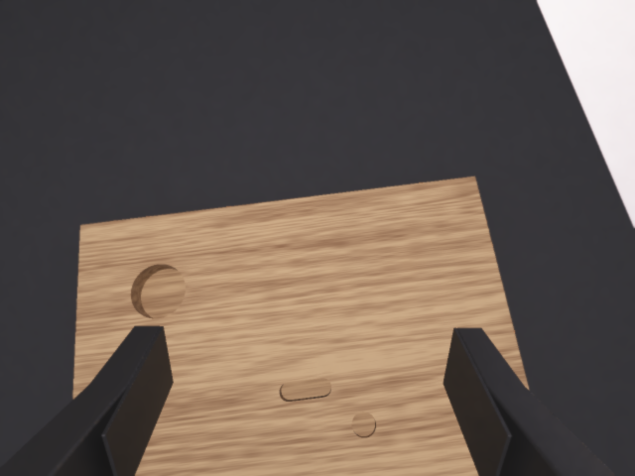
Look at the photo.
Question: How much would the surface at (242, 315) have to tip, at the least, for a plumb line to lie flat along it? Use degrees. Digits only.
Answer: 90

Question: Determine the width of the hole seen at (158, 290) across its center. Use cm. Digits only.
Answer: 2.3

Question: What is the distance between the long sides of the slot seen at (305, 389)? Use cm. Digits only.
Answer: 0.7

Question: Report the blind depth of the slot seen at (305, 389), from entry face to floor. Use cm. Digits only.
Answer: 0.7

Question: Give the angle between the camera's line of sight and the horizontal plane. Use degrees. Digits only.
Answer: 74

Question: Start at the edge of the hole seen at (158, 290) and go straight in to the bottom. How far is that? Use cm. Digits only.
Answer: 1.0

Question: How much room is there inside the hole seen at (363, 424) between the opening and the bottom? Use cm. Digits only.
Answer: 0.3

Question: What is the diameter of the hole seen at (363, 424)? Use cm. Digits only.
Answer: 0.9

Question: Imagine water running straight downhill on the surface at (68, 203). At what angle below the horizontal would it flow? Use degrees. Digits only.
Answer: 0

